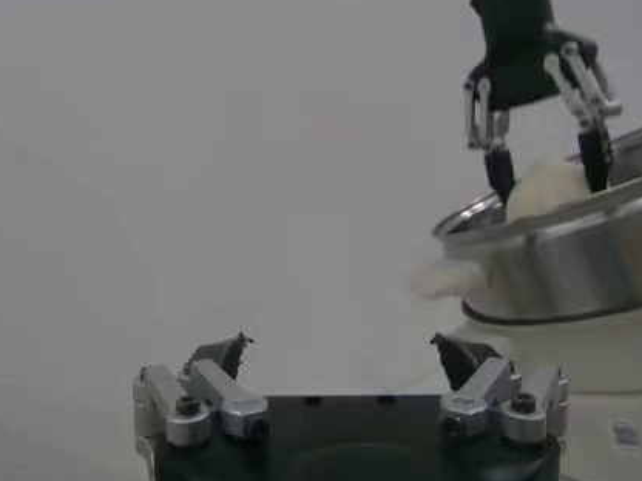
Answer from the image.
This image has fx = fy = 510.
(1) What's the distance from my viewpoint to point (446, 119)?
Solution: 27.9 in
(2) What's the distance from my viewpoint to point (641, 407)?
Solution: 12.3 in
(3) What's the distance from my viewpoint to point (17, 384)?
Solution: 26.5 in
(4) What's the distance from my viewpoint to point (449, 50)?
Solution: 27.6 in
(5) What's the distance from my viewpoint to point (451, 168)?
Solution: 28.1 in
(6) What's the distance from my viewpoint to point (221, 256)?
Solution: 27.1 in
